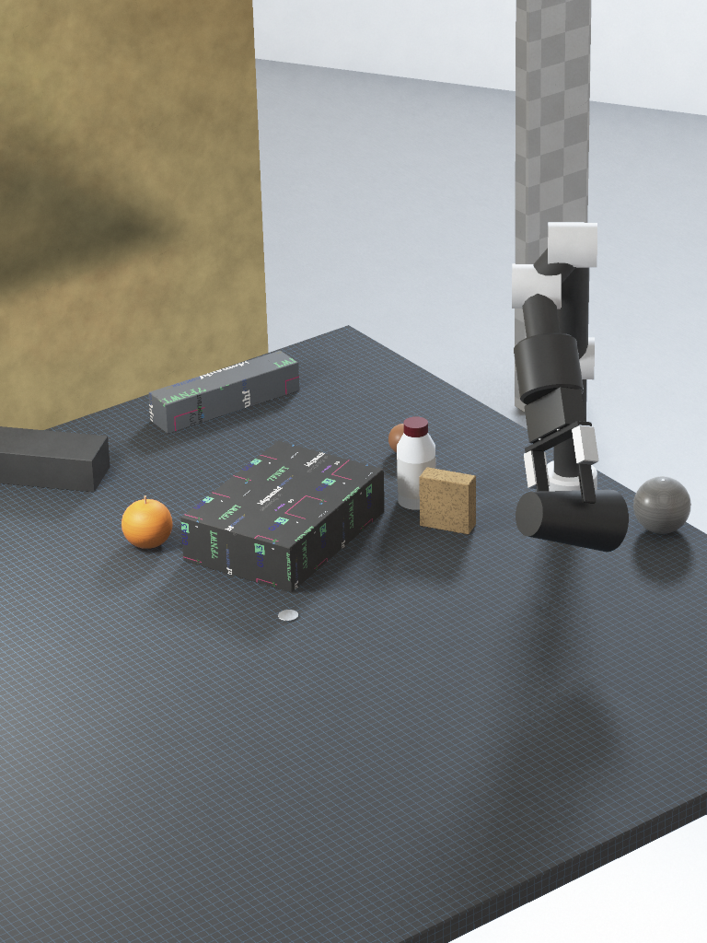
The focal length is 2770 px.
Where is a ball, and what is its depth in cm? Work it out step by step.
Position in the image: (662, 505)
Edge pixels: (633, 505), (690, 505)
Size in pixels = 690 - 633 = 57 px
Real size ≈ 6.8 cm
Depth = focal length · real size / size in pixels = 2770 · 6.8 / 57 = 330.5 cm
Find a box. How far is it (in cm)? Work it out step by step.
Position in the image: (447, 500)
Edge pixels: (447, 471), (447, 529)
Size in pixels = 529 - 471 = 58 px
Real size ≈ 7.4 cm
Depth = focal length · real size / size in pixels = 2770 · 7.4 / 58 = 353.4 cm
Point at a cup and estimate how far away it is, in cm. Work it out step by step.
Position in the image: (574, 518)
Edge pixels: (515, 520), (628, 520)
Size in pixels = 628 - 515 = 113 px
Real size ≈ 12.9 cm
Depth = focal length · real size / size in pixels = 2770 · 12.9 / 113 = 316.2 cm
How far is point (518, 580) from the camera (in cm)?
326.9
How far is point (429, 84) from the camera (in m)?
6.82
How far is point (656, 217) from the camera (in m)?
6.09
